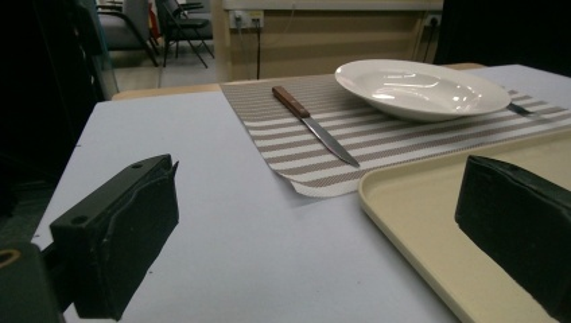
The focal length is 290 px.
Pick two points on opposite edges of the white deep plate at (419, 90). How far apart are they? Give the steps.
Physical span ≈ 19.4 cm
Edge pixels: (337, 80), (508, 104)
Span in the image = √((508 − 337)² + (104 − 80)²) = 173 px
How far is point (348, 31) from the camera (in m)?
1.680
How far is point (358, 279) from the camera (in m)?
0.170
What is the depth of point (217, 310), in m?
0.153
